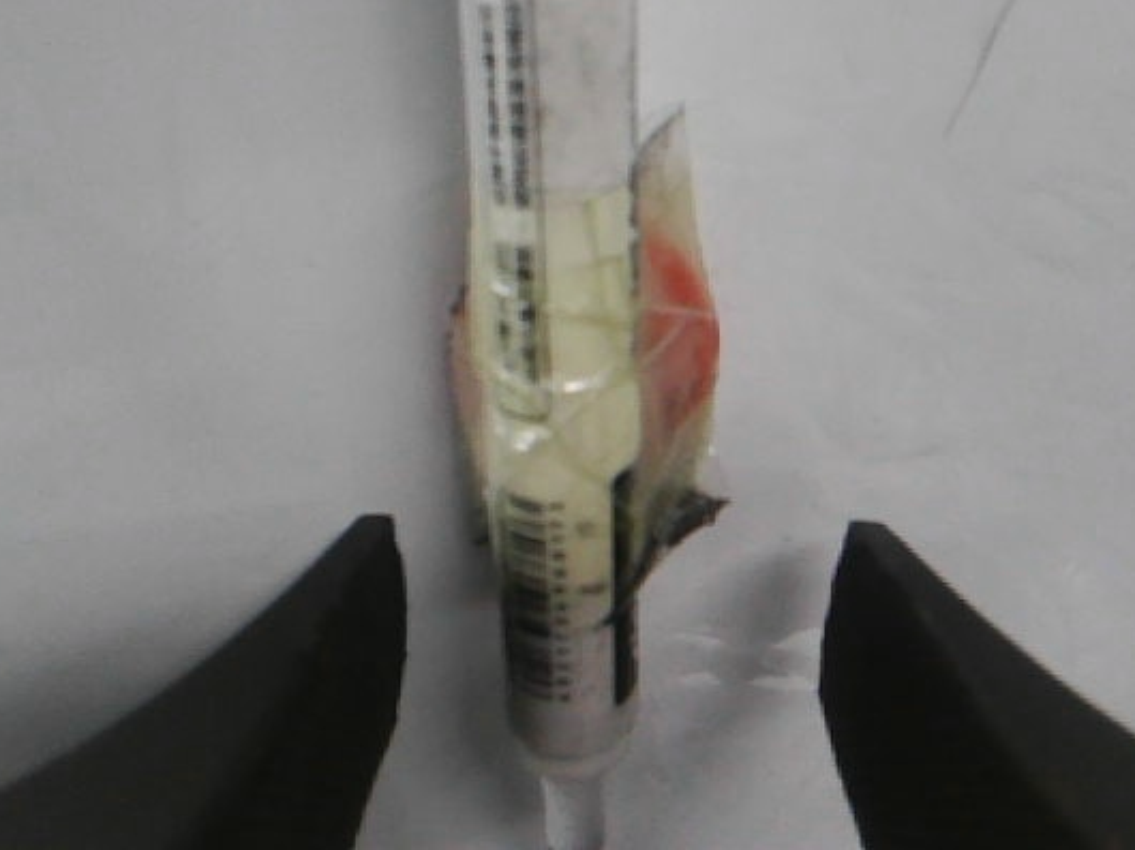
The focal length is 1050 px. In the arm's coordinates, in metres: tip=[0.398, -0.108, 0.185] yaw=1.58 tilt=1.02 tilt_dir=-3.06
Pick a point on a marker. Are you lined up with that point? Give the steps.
Marker: at (553, 251)
Spot straight below the gripper: (614, 593)
Gap right in the image ≈ -0.003 m
Gap up in the image ≈ 0.012 m
Image right, in the arm's axes = (cos(yaw), sin(yaw)) = (cos(1.58), sin(1.58)) = (-0.009, 1.000)
Image up, in the arm's axes = (-sin(yaw), cos(yaw)) = (-1.000, -0.009)
Move = gap right × image right + gap up × image up = -0.003 × (-0.009, 1.000) + 0.012 × (-1.000, -0.009) = (-0.012, -0.003) m
New position = tip + move = (0.398, -0.108) + (-0.012, -0.003) = (0.386, -0.111) m
Distance to move = √((-0.012)² + (-0.003)²) = 0.012 m
Lined up (within 0.02 m)? 0.012 < 0.02, so yes
